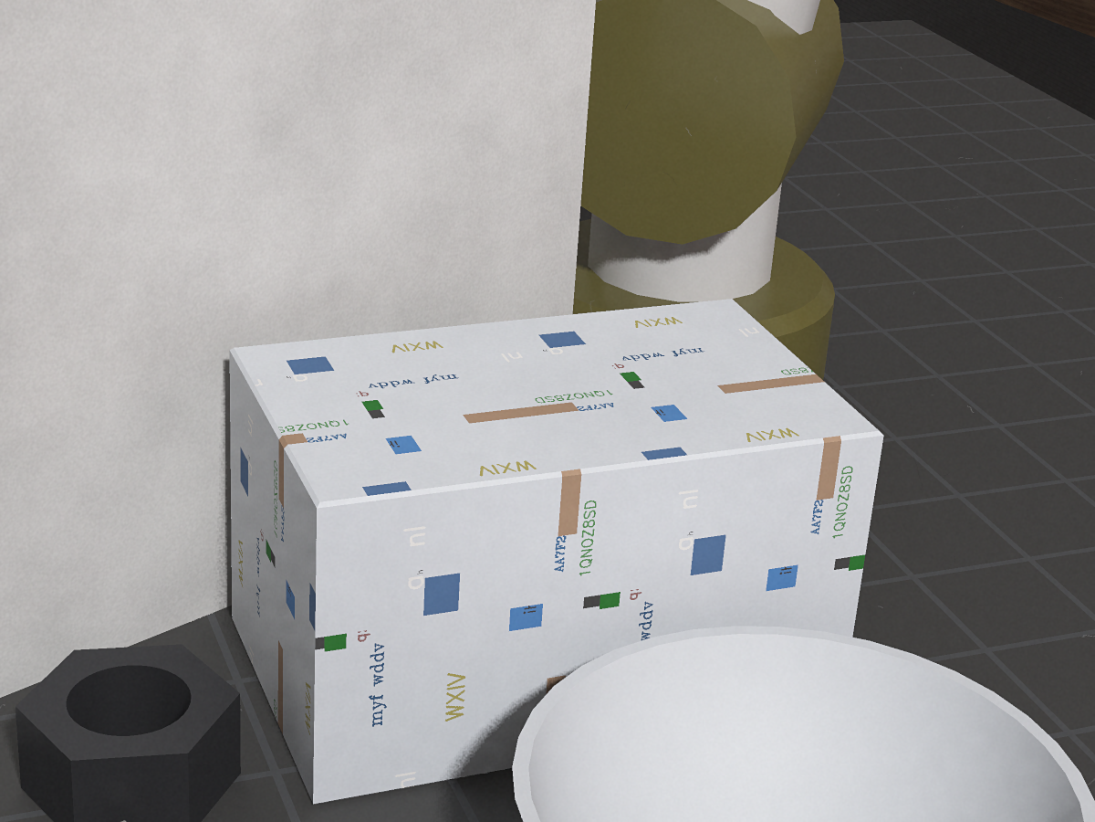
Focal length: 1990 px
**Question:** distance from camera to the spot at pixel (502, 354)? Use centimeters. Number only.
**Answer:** 44.1

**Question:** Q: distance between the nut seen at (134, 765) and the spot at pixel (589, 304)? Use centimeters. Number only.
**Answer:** 22.0

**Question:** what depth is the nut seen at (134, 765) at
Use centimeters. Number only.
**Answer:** 38.7

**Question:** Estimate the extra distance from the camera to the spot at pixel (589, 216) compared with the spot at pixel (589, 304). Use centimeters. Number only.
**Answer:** 15.9

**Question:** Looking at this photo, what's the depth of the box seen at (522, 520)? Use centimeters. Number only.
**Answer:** 39.5

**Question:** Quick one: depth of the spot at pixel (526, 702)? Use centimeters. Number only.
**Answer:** 41.6

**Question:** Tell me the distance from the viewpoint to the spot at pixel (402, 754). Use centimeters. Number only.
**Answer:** 41.0

